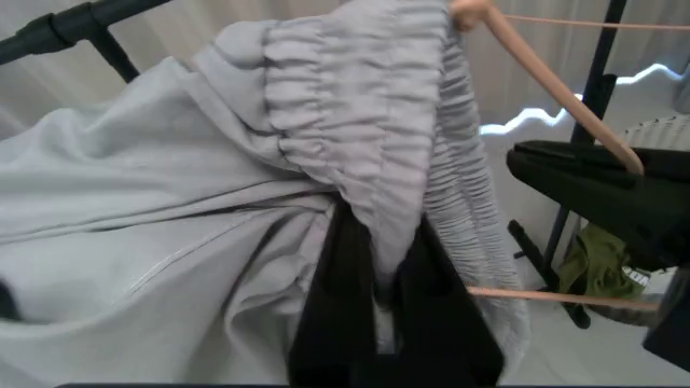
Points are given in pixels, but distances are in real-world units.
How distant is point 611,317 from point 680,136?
525 mm

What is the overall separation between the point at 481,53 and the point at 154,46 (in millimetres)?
1116

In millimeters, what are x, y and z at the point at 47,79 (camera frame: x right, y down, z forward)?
(-862, -344, 1015)

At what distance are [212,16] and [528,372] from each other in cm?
138.1

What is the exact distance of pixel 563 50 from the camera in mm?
1357

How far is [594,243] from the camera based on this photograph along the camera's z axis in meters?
0.70

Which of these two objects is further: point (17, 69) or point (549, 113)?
point (549, 113)

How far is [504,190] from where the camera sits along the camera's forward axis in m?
1.37

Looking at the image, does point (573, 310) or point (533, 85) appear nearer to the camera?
point (573, 310)

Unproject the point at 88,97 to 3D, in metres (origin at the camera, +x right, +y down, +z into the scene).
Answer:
(-0.785, -0.307, 1.075)

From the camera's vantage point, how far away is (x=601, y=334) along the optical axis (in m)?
1.00

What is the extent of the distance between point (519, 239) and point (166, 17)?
132.0 cm

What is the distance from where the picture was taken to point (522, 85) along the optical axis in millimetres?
1449

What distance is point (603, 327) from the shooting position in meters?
1.02

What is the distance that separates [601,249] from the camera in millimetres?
697

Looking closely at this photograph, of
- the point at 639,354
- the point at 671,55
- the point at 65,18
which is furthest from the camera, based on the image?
the point at 671,55

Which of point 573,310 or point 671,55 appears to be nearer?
point 573,310

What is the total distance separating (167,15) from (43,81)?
42.0cm

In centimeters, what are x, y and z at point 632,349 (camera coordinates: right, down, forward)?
(81.1, 42.9, 96.2)

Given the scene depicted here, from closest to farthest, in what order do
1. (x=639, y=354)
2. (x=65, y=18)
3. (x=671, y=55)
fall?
1. (x=65, y=18)
2. (x=639, y=354)
3. (x=671, y=55)

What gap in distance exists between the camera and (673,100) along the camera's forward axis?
1.43 m

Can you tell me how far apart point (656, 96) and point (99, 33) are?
1948 millimetres

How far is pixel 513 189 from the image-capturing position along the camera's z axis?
4.482ft
